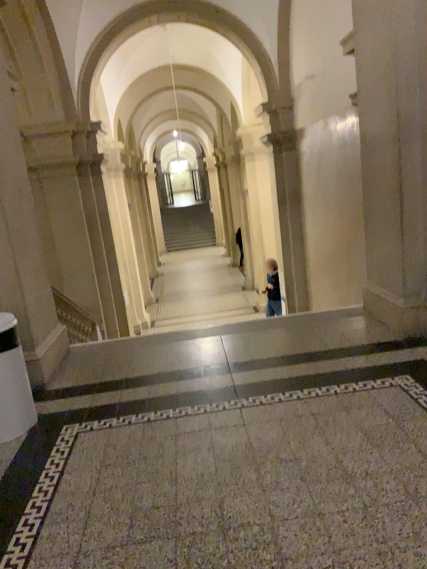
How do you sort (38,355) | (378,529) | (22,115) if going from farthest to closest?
(22,115), (38,355), (378,529)

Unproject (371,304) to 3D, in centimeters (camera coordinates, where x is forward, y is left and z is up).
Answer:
(411, -138, -23)

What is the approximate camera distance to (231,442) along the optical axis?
2.53 meters

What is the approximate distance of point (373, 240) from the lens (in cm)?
392

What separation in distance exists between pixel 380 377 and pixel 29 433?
225 cm

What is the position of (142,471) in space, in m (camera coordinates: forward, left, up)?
(2.37, 0.35, -0.97)

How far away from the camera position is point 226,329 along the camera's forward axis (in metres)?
4.26

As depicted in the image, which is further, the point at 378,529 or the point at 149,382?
the point at 149,382

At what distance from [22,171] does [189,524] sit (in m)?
2.93

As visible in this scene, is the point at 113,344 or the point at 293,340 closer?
the point at 293,340

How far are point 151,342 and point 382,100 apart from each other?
2.73 m

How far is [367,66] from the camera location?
3.76 m

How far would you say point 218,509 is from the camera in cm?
204

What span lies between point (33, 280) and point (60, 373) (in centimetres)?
77

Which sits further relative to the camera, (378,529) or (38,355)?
(38,355)

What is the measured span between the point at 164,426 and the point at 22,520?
0.90 meters

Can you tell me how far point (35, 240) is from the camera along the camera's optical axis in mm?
3732

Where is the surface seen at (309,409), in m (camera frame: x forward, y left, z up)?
(2.77, -0.57, -0.77)

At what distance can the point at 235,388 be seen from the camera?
10.2ft

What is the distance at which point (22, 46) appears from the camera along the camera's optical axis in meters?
4.28

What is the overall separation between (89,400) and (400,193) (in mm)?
2740

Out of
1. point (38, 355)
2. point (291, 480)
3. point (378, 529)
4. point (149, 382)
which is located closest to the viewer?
point (378, 529)

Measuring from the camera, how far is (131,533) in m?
1.97
